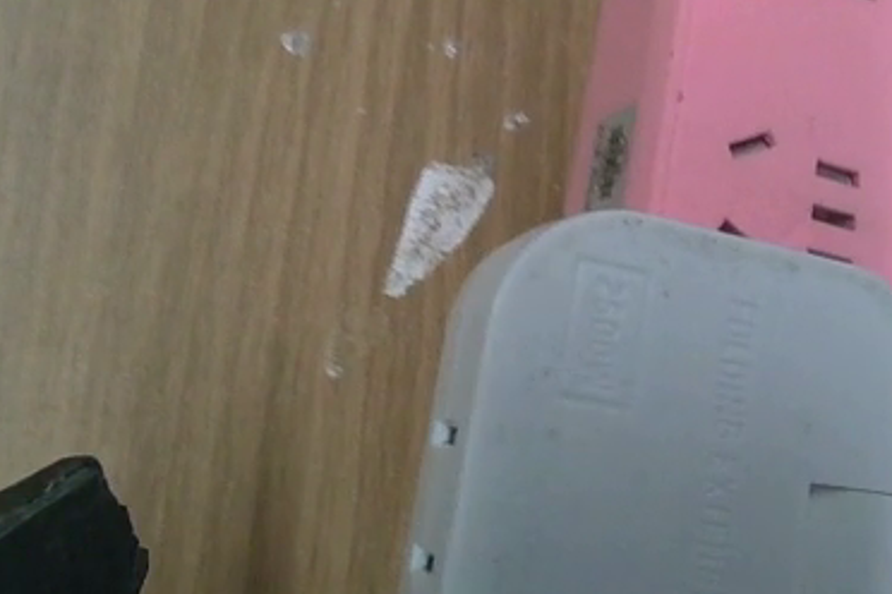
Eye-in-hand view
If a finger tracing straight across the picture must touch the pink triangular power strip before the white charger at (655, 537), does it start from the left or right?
right
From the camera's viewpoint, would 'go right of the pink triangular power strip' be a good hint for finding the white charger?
no
